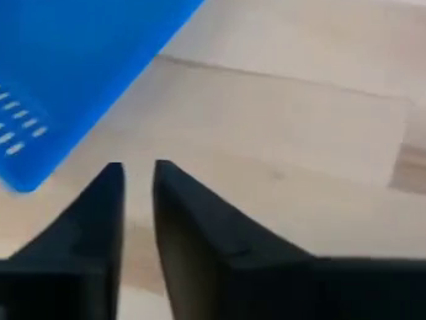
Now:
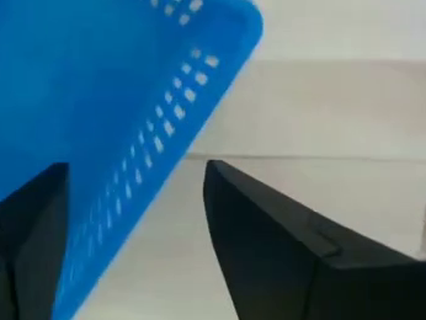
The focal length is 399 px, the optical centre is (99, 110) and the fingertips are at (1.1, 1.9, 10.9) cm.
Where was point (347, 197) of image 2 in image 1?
[329, 124]
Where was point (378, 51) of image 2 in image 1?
out of view
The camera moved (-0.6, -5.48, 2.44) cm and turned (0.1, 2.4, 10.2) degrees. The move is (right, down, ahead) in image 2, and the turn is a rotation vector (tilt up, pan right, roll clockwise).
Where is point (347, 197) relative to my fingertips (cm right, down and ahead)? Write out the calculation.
Same point in image 1: (329, 124)
Lens distortion: small
Without the rotation = (329, 124) rotated by (-0.1, -2.4, -10.2) degrees = (306, 86)
Disparity in y = 86 - 197 = -111 px
Pixels from centre = 86 - 110 = -24 px
Depth = (focal length * move down - pixels from centre * move ahead) / disparity = (399 * (-5.48) - (-24) * 2.44) / (-111) = (-2186.52 - (-58.56)) / (-111) = -2127.96 / (-111) = 19.2 cm
Right of the camera ~ 12.1 cm
Down from the camera ~ 4.2 cm
Offset = (right, down, depth) - fingertips = (12.1, 4.2, 19.2) - (1.1, 1.9, 10.9) = (11.0, 2.3, 8.3) cm
Between the fingers? no
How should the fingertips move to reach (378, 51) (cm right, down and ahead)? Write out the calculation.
Same point in image 1: out of view, so can't triangulate
Depth ~ 17.3 cm
Right of the camera ~ 12.3 cm
Down from the camera ~ -2.6 cm
Offset = (right, down, depth) - fingertips = (12.3, -2.6, 17.3) - (1.1, 1.9, 10.9) = (11.2, -4.5, 6.4) cm
Between the fingers? no
